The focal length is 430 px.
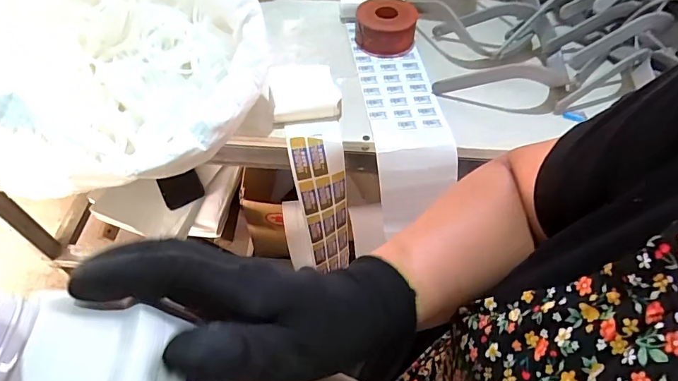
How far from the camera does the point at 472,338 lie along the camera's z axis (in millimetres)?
260

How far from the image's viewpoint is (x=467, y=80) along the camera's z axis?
2.028 feet

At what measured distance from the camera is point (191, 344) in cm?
17.6

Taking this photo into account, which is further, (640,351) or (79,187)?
(79,187)

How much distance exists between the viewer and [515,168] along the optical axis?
1.116 feet

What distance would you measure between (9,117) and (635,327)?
1.744 feet

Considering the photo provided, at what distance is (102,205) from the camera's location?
0.83m

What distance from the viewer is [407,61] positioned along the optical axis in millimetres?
696

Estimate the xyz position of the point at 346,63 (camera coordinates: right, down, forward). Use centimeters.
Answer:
(1.2, -20.7, 69.9)

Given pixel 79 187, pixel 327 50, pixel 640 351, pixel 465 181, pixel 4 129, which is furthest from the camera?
pixel 327 50

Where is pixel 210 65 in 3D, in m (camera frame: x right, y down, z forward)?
(-0.175, -0.169, 0.577)

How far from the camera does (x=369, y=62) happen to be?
696 mm

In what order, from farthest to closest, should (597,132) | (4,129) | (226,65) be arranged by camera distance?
(226,65), (4,129), (597,132)

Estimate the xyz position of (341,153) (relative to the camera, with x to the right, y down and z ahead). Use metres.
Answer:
(0.003, -0.052, 0.602)

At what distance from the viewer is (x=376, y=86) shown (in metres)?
0.66

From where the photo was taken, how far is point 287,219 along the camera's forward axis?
83.3 centimetres

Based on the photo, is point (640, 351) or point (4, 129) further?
point (4, 129)

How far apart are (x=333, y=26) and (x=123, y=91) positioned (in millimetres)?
386

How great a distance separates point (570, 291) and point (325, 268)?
574 millimetres

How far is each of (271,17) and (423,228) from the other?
0.62 m

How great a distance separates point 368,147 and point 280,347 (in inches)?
16.61

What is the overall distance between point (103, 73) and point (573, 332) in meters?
0.59

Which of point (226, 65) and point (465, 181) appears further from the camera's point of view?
point (226, 65)
